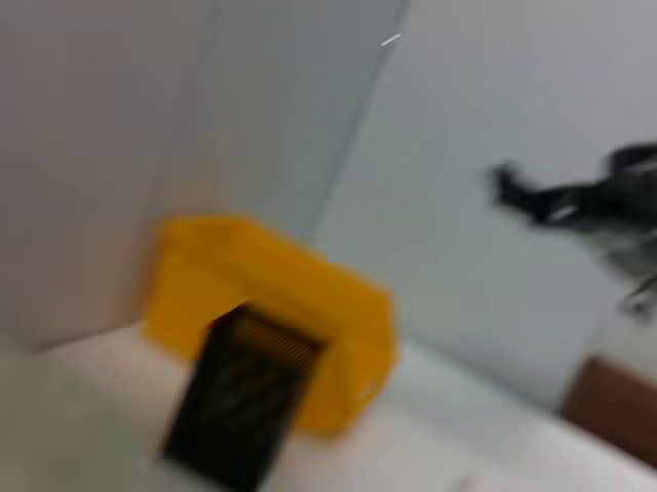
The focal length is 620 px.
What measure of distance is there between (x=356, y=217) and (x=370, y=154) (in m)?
0.09

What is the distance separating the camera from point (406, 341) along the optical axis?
2.931ft

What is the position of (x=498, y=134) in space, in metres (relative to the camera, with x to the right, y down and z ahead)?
(0.233, -0.151, 0.829)

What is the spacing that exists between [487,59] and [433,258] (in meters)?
0.27

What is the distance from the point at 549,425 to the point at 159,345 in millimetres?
552

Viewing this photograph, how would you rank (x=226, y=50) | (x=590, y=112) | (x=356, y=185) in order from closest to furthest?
(x=226, y=50) → (x=590, y=112) → (x=356, y=185)

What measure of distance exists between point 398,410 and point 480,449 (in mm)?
98

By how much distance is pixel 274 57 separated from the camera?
62.8 cm

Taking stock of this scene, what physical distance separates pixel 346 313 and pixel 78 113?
1.126ft

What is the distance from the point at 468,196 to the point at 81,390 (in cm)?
55.6

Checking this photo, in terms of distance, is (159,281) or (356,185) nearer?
(159,281)

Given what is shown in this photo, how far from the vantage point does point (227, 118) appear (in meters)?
0.60

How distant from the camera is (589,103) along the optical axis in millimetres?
792

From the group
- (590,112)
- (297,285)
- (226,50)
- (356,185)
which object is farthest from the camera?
(356,185)

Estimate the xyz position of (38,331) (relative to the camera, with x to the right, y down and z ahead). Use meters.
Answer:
(-0.222, 0.065, 0.495)

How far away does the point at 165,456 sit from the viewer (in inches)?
17.58

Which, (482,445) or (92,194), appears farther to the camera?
(482,445)

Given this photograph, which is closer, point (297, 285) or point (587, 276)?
point (297, 285)

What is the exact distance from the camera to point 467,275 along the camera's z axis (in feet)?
2.82

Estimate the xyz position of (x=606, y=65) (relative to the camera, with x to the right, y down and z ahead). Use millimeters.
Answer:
(351, -228, 781)

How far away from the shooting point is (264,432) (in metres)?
0.42

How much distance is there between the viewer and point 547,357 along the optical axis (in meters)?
0.85

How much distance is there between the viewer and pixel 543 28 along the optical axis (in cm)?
79.7
